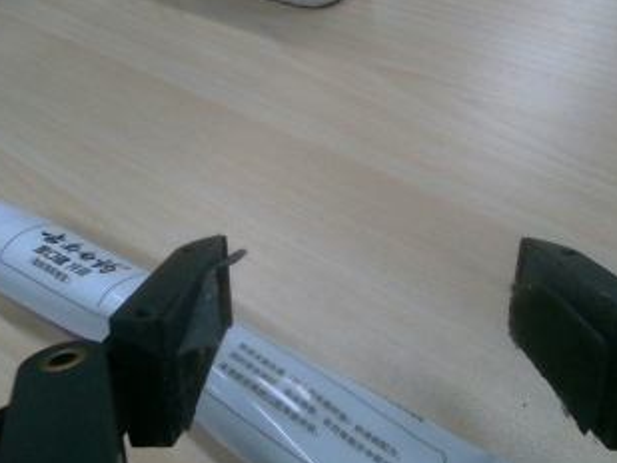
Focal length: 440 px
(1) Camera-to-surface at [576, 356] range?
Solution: 74 millimeters
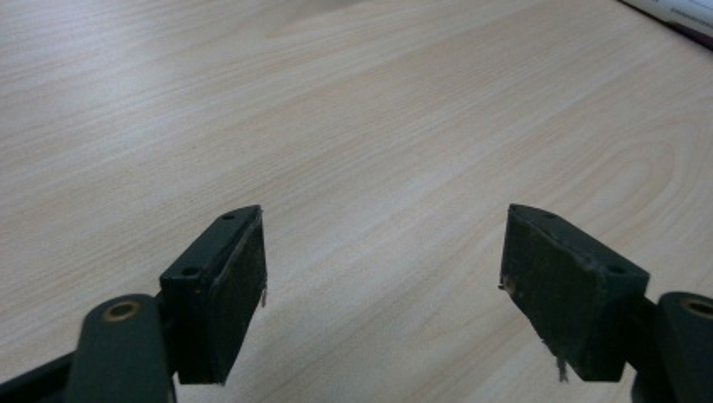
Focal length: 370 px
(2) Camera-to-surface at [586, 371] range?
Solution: 70 millimeters
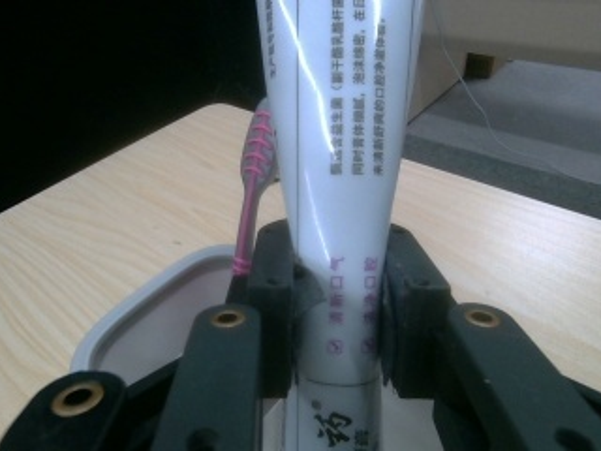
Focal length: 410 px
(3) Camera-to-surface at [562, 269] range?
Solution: 284 millimeters
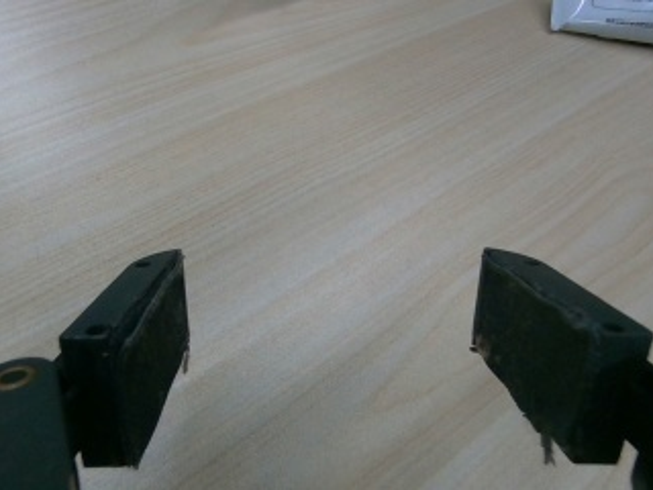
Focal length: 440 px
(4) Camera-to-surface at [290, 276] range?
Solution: 145 millimeters
